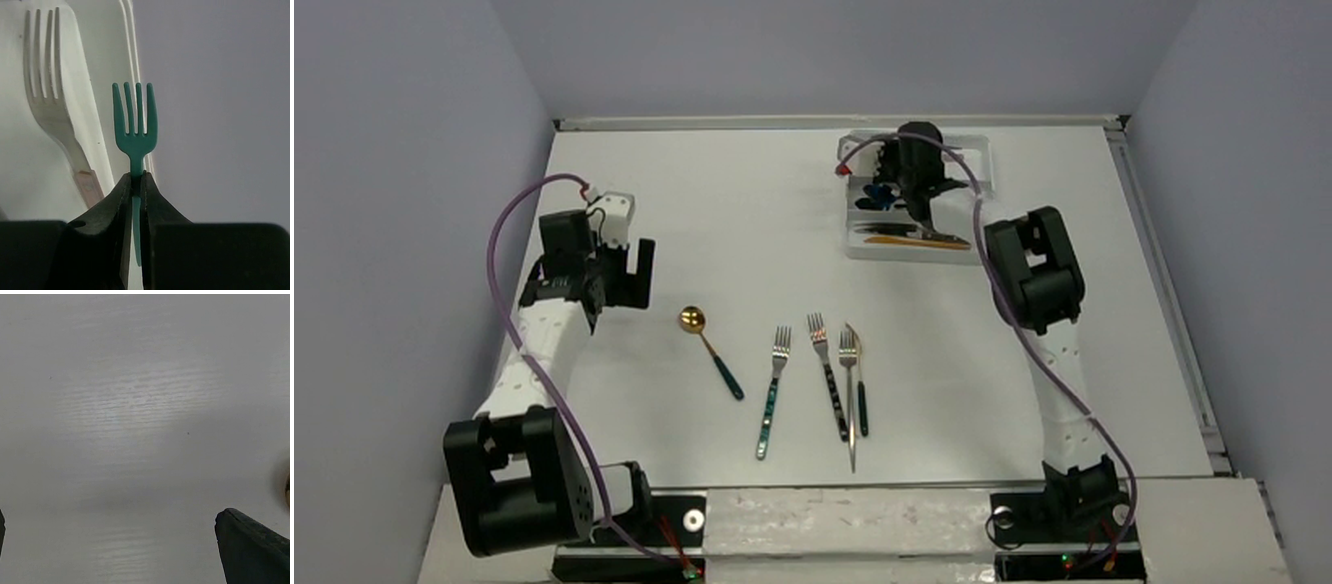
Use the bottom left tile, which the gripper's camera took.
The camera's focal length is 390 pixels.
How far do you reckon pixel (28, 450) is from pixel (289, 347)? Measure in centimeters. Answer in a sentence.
Between pixel (28, 450) and pixel (289, 347), the distance is 17 centimeters.
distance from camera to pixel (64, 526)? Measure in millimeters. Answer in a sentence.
The z-distance from the camera to pixel (64, 526) is 246 millimeters.
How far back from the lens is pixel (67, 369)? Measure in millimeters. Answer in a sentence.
The z-distance from the camera to pixel (67, 369) is 241 millimeters.
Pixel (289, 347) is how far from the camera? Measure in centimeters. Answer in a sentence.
The camera is separated from pixel (289, 347) by 23 centimeters.
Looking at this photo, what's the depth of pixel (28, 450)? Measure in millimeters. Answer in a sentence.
The z-distance from the camera to pixel (28, 450) is 246 millimeters.
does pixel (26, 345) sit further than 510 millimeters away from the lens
no
